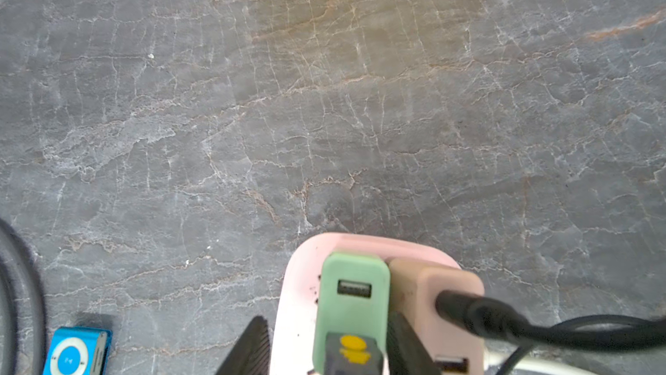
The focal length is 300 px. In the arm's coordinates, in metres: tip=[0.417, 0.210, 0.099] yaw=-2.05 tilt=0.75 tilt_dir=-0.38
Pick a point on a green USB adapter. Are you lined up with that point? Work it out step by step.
Green USB adapter: pixel (351, 303)
Spot straight below the gripper: (324, 335)
Offset right in the picture ~ 0.009 m
Offset up in the picture ~ 0.010 m
Picture right, in the arm's axes = (cos(yaw), sin(yaw)) = (cos(-2.05), sin(-2.05)) = (-0.461, -0.887)
Picture up, in the arm's axes = (-sin(yaw), cos(yaw)) = (0.887, -0.461)
Move = offset right * picture right + offset up * picture up = 0.009 * (-0.461, -0.887) + 0.010 * (0.887, -0.461) = (0.005, -0.013) m
Target = tip + move = (0.417, 0.210) + (0.005, -0.013) = (0.422, 0.197) m
Distance to move = sqrt(0.005**2 + (-0.013)**2) = 0.014 m
Lined up (within 0.02 m)? 0.014 < 0.02, so yes
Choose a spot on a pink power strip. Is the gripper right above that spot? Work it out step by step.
Pink power strip: pixel (291, 367)
Spot straight below the gripper: (324, 335)
Offset right in the picture ~ -0.020 m
Offset up in the picture ~ -0.024 m
Picture right, in the arm's axes = (cos(yaw), sin(yaw)) = (cos(-2.05), sin(-2.05)) = (-0.461, -0.887)
Picture up, in the arm's axes = (-sin(yaw), cos(yaw)) = (0.887, -0.461)
Move = offset right * picture right + offset up * picture up = -0.020 * (-0.461, -0.887) + (-0.024) * (0.887, -0.461) = (-0.012, 0.029) m
Target = tip + move = (0.417, 0.210) + (-0.012, 0.029) = (0.405, 0.239) m
Distance to move = sqrt((-0.012)**2 + 0.029**2) = 0.031 m
Lined up (within 0.02 m)? 0.031 >= 0.02, so no
